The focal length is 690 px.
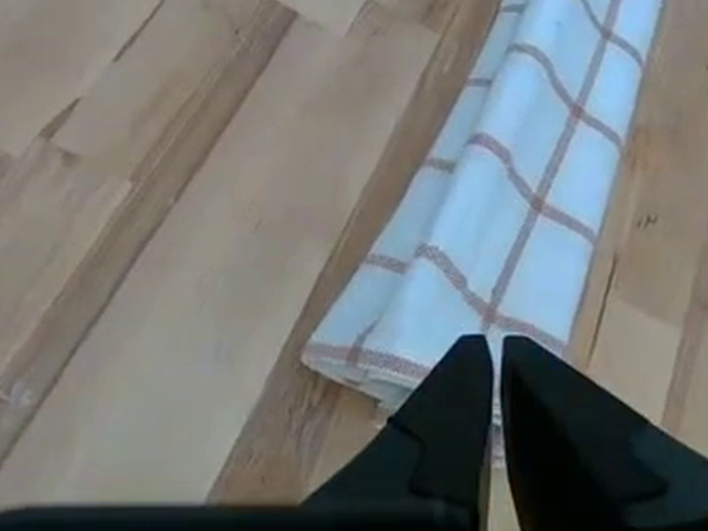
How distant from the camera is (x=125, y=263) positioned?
0.984ft

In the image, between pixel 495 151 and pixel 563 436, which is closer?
pixel 563 436

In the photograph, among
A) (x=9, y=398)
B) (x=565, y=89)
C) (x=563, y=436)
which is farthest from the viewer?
(x=565, y=89)

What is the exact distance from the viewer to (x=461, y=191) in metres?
0.304

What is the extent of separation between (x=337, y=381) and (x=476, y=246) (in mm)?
85

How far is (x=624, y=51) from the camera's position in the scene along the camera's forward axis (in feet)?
1.261

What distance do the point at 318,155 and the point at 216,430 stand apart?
13.5 centimetres

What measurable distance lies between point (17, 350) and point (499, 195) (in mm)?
209

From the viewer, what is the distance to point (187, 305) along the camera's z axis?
30.0 centimetres

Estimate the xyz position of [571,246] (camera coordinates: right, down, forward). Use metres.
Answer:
(0.109, -0.009, 0.331)

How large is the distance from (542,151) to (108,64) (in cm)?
20.8

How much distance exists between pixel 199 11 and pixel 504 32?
0.521 ft

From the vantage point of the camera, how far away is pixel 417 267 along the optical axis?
0.915 ft

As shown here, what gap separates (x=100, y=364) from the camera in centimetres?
28.5

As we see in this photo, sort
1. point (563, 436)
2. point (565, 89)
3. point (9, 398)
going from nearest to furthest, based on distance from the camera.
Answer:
point (563, 436)
point (9, 398)
point (565, 89)

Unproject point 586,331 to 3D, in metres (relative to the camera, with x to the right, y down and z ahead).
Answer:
(0.118, 0.033, 0.337)

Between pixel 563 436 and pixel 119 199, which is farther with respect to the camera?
pixel 119 199

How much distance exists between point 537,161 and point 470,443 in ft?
0.921

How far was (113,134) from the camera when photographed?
0.318 metres

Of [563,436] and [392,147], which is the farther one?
[392,147]

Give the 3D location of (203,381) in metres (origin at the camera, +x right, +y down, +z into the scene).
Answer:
(-0.060, 0.048, 0.291)

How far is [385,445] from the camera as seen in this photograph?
0.227 ft

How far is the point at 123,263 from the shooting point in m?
0.300
